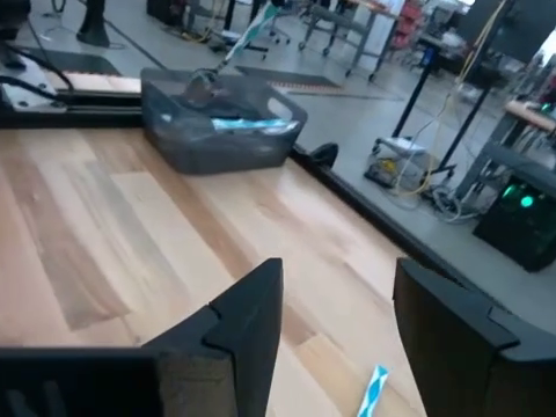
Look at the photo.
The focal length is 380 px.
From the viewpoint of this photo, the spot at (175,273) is 33.0 cm away.
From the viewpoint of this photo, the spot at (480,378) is 6.2 cm away.
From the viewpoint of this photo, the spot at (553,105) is 243.7 cm away.
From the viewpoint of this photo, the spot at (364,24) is 522.5 cm away.
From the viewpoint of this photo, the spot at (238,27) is 477.4 cm away.
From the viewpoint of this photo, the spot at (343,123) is 368.4 cm away.
